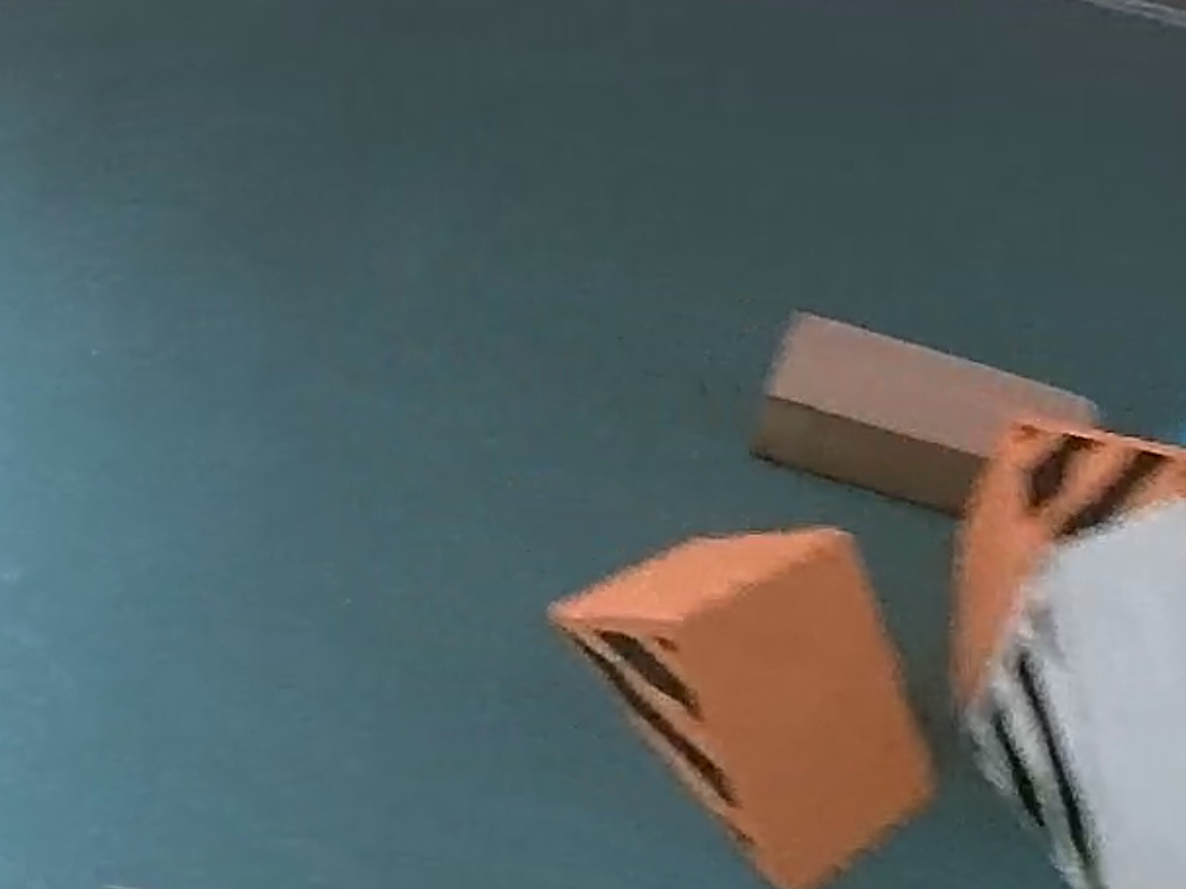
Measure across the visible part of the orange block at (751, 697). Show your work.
Actual span ~ 3.6 cm
Endpoints: (667, 765), (876, 597)
Span in pixels = sqrt((876 - 667)**2 + (765 - 597)**2) = 268 px
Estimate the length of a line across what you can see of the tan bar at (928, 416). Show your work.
Actual span ~ 2.7 cm
Endpoints: (903, 502), (947, 355)
Span in pixels = sqrt((947 - 903)**2 + (502 - 355)**2) = 153 px
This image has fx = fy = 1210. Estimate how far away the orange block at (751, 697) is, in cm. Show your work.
Depth = focal length * actual span / span in pixels = 1210 * 3.6 / 268 = 16.3 cm
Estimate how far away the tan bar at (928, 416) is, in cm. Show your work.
Depth = focal length * actual span / span in pixels = 1210 * 2.7 / 153 = 21.4 cm
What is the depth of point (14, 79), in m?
0.299
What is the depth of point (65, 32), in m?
0.326
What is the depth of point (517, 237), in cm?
25.6
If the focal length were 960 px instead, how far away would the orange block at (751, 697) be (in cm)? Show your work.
Depth = focal length * actual span / span in pixels = 960 * 3.6 / 268 = 12.9 cm
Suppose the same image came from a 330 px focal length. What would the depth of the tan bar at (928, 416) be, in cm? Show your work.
Depth = focal length * actual span / span in pixels = 330 * 2.7 / 153 = 5.8 cm
